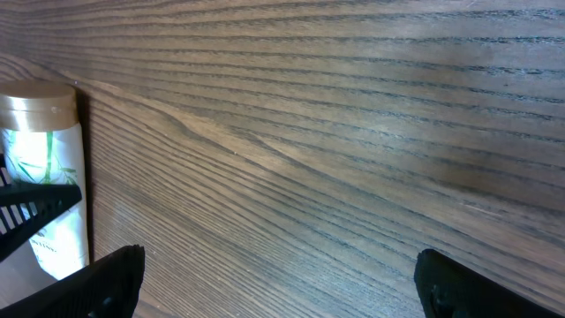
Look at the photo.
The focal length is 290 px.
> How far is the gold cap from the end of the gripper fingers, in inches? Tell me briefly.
Right now, the gold cap is 8.2 inches from the gripper tips.
